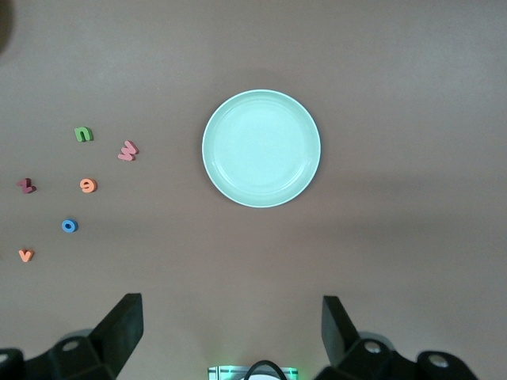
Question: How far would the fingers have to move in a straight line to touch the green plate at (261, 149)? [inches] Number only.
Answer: 15.5

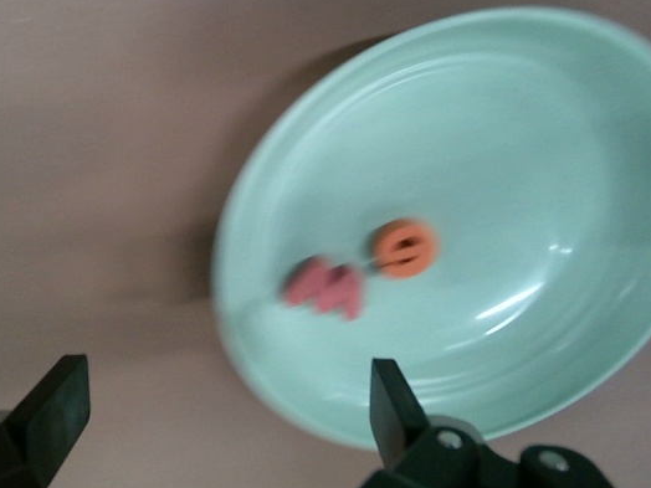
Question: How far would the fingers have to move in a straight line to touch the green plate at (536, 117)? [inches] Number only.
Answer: 6.0

